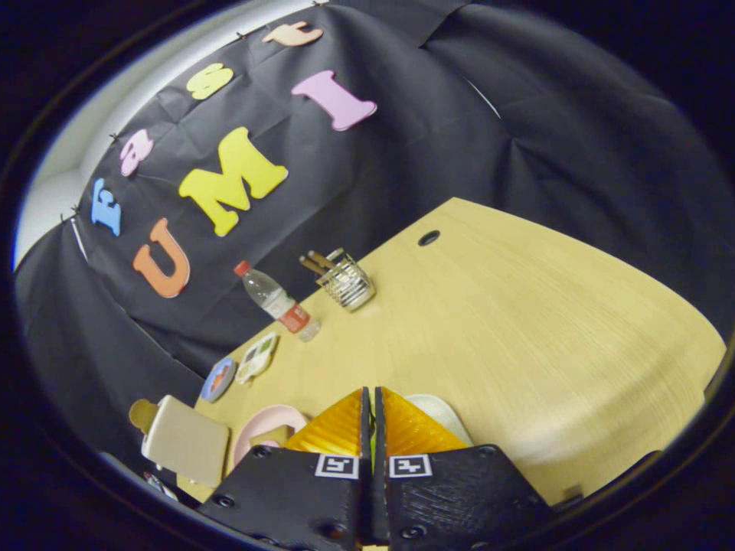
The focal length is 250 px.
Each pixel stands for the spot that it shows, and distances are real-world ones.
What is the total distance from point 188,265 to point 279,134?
2.152 ft

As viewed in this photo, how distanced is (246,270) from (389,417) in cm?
44.4

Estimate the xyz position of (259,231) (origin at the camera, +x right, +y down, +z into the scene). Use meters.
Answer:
(-0.377, -0.175, 0.786)

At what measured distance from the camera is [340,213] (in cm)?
79.0

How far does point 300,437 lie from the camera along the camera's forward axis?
3.20 inches

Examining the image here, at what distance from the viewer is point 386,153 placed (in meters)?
0.716

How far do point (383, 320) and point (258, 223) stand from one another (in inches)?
24.56

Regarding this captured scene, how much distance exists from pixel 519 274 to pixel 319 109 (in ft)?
2.650

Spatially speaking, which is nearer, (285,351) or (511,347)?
(511,347)

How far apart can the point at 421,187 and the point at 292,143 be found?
0.472 m

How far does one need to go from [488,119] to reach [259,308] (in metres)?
1.173

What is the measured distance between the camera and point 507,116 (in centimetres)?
53.2

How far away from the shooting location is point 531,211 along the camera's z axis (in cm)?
73.9

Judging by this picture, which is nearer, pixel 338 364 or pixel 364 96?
pixel 338 364

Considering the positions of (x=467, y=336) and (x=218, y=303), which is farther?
(x=218, y=303)

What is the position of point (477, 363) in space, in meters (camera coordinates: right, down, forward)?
(0.110, 0.103, 0.216)

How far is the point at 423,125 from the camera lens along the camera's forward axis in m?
0.656

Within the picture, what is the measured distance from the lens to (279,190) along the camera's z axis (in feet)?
2.427

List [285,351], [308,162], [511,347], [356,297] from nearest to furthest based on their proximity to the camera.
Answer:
[511,347]
[356,297]
[285,351]
[308,162]

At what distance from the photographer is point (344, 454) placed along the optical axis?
0.231ft

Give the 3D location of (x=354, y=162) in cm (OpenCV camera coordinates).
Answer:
(-4.9, -42.0, 72.3)

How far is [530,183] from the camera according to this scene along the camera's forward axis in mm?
679

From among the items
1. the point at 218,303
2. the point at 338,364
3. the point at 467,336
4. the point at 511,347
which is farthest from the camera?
the point at 218,303
